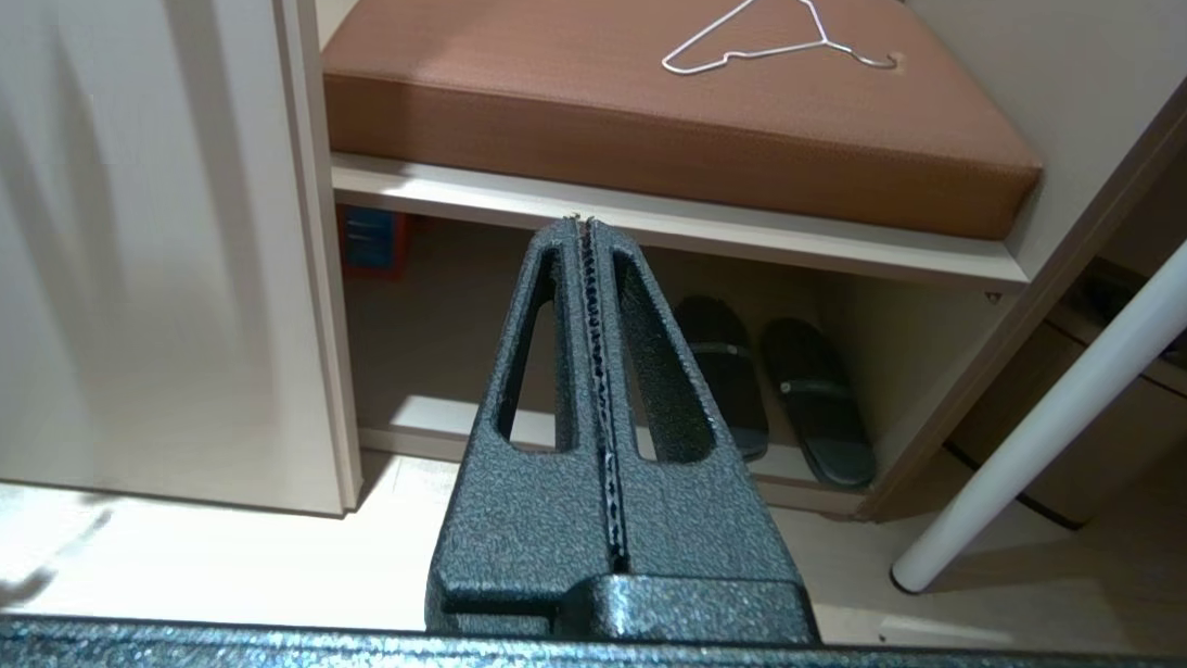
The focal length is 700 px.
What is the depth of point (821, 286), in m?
1.094
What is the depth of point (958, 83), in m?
0.736
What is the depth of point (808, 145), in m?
0.638
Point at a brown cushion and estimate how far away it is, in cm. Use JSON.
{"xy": [597, 92], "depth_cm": 64.9}
